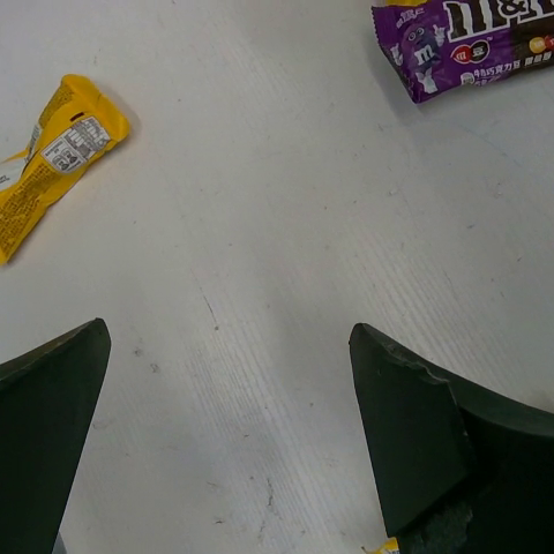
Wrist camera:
Input: how far in front of the tool tip is the purple packet near (479, 40), along the approach
[A] 8.5 centimeters
[B] 16.5 centimeters
[C] 4.4 centimeters
[D] 2.3 centimeters
Output: B
Input: Estimate the left/right move needed to align the gripper with the purple packet near (479, 40).
[A] left 12.7 centimeters
[B] right 12.7 centimeters
Output: B
Input: Is the yellow packet near (34, 173) found on the right side of the jaws from the camera's view?
[A] Yes
[B] No
Output: B
Input: Still short of the yellow packet near (34, 173) after the jaws advance 33 centimeters straight ahead?
[A] Yes
[B] No
Output: B
